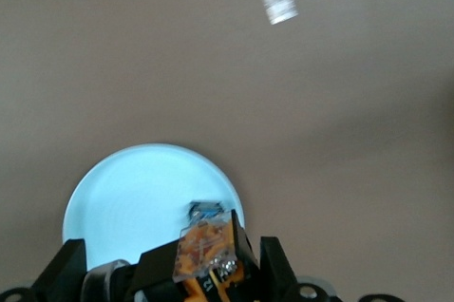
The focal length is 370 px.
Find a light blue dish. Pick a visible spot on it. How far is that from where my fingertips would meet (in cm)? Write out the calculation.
Where the fingertips would meet: at (173, 251), depth ~ 16.4 cm
Light blue dish: at (129, 205), depth ~ 39.2 cm
Forward = object depth - fingertip depth = 39.2 - 16.4 = 22.8 cm
Right of the fingertips ~ -6.1 cm
Down from the fingertips ~ 3.7 cm
Total distance = sqrt(forward**2 + right**2 + down**2) = sqrt(22.8**2 + (-6.1)**2 + 3.7**2) = 23.9 cm
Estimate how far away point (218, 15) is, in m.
0.381
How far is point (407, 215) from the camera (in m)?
0.414
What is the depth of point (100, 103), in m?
0.382
